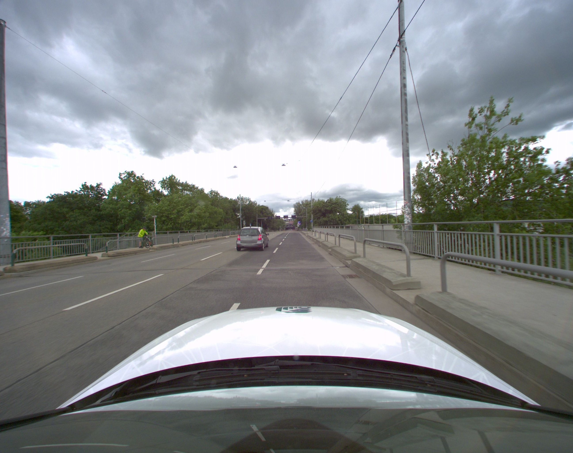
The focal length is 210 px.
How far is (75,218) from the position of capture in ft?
113

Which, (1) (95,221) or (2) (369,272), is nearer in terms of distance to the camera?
(2) (369,272)

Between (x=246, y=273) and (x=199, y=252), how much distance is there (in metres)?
7.84

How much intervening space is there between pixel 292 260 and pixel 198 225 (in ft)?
101

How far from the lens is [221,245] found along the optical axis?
1963 centimetres

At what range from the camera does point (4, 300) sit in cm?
495

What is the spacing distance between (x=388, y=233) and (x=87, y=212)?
47.5 meters

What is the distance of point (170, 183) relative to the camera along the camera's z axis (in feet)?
160

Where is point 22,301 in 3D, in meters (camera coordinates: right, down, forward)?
(-6.04, 1.69, 4.82)

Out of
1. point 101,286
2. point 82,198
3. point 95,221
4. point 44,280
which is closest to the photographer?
point 101,286

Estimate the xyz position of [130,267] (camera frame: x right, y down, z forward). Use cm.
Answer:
(-682, 176, 911)

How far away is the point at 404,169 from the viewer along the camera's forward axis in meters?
10.3

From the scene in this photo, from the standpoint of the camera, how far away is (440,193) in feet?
34.1

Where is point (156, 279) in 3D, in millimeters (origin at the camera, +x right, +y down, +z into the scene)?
(-4000, 1604, 6396)

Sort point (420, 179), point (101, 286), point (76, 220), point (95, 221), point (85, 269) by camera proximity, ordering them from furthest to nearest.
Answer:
1. point (95, 221)
2. point (76, 220)
3. point (420, 179)
4. point (85, 269)
5. point (101, 286)

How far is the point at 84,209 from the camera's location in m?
36.7

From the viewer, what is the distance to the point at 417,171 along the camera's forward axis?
36.9ft

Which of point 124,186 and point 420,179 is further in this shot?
point 124,186

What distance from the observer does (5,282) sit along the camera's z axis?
7.06 metres

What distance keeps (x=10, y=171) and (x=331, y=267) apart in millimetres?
16404

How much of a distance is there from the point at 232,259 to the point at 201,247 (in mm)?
9185

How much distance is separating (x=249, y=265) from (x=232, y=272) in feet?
5.13
